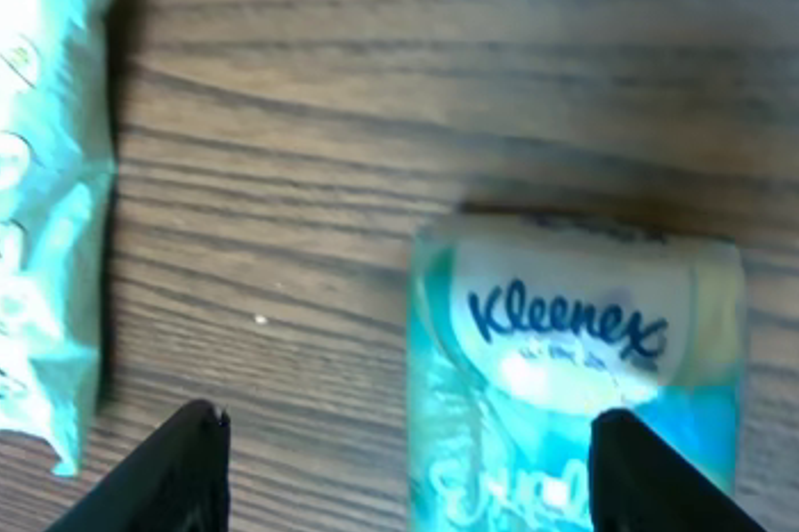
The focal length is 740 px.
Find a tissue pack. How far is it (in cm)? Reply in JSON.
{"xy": [576, 387], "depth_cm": 11.2}
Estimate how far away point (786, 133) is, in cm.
12.4
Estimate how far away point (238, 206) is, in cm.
15.8
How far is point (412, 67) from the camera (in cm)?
14.2
